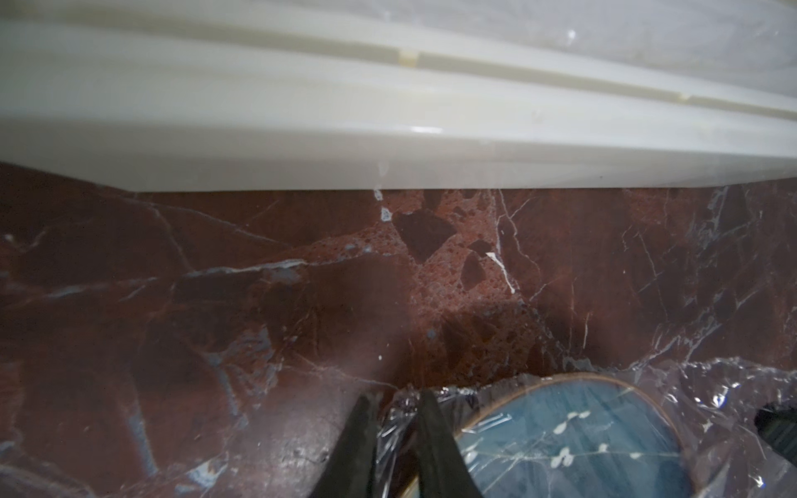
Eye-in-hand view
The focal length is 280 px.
**Question:** Find the depth of the plastic wrap @ (704, 401).
**Answer:** roughly 208 mm

**Question:** How much left-right adjustment before the fingers are lined up with the plastic wrap @ (704, 401)?
**Answer:** 230 mm right

